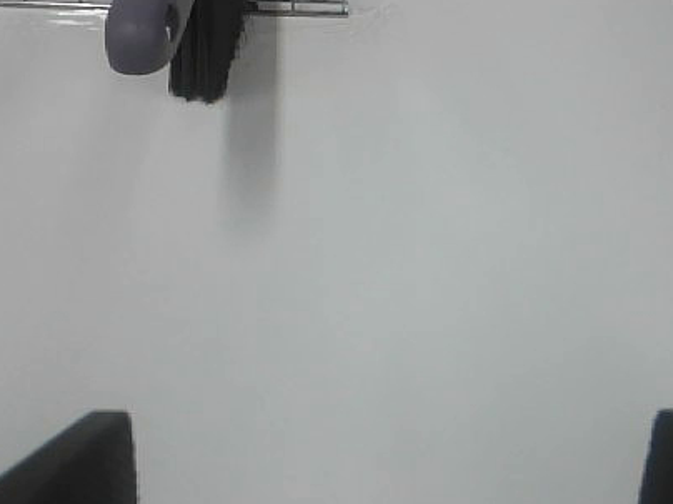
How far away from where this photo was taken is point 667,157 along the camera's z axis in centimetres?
51.1

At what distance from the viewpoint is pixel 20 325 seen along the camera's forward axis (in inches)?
16.28

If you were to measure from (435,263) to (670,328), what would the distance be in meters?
0.13

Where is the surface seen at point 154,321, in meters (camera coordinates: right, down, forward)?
(-0.089, 0.034, 0.417)

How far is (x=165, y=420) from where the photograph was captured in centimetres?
38.2

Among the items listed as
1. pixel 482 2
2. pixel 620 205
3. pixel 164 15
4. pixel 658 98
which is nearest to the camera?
pixel 164 15

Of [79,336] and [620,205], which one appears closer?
[79,336]

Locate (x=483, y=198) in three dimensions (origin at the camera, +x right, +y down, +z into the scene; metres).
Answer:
(0.086, -0.031, 0.482)

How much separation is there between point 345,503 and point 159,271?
0.518 ft

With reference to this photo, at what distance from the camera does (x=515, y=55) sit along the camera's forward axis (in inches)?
22.58

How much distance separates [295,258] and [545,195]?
15.4 cm

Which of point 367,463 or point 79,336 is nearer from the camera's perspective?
point 367,463

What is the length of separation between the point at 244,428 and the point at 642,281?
0.23 meters

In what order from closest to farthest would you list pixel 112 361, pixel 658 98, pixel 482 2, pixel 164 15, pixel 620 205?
pixel 164 15, pixel 112 361, pixel 620 205, pixel 658 98, pixel 482 2

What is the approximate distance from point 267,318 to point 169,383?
57mm

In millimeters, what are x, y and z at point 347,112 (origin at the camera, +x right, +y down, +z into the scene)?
(7, -88, 527)

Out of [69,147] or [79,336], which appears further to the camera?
[69,147]

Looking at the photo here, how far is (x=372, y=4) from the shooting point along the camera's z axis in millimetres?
605

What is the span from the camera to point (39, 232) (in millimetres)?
452

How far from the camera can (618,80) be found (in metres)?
0.56

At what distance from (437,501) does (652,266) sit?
0.615 feet

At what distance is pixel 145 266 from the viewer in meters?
0.44

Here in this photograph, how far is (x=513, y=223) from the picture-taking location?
1.537ft
